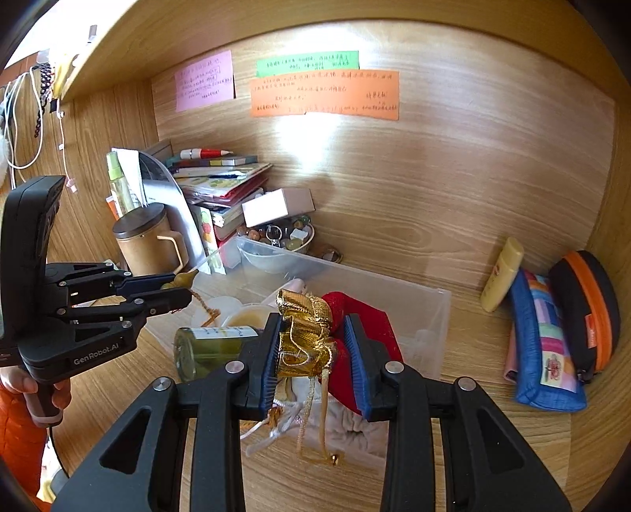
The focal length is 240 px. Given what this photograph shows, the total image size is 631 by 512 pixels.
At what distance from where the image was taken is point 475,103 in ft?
0.597

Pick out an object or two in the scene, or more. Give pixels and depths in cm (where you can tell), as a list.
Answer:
- blue patterned pouch (544, 347)
- black-orange case (588, 311)
- yellow tube (503, 276): 23.0 cm

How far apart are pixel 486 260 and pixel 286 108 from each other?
1.138ft

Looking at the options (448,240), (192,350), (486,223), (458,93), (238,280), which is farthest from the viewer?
(238,280)

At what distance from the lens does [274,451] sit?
0.528 ft

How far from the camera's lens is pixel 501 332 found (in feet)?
0.778

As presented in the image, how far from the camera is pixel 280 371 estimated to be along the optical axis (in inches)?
3.86

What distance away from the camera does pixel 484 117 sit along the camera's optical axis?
7.30 inches

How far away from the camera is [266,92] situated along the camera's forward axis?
27.9cm

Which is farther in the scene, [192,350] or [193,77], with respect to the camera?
[193,77]

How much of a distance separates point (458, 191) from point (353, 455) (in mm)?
291

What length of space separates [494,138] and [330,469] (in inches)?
14.64

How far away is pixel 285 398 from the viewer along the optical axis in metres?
0.138

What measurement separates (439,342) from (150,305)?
21.5cm

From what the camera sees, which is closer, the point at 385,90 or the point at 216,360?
the point at 216,360

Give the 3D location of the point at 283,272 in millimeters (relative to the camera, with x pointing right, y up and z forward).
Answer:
(-34, -13, 300)

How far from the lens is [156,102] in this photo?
347mm

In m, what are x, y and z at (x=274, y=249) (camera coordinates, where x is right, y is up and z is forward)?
(-0.041, 0.014, 0.272)
